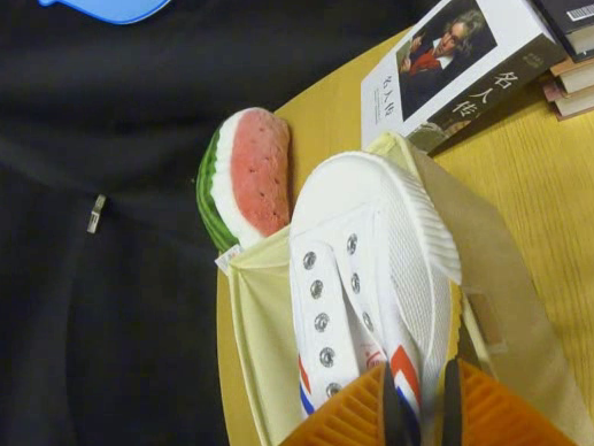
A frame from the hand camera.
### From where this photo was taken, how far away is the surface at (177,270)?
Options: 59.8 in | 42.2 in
42.2 in

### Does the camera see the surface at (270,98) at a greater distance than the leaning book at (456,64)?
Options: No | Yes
Yes

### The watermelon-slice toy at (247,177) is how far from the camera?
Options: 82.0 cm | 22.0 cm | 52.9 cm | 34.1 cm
52.9 cm

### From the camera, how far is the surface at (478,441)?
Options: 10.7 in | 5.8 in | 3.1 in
3.1 in

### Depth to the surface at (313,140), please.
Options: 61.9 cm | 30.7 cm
61.9 cm

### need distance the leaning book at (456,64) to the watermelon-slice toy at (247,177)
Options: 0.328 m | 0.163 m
0.328 m

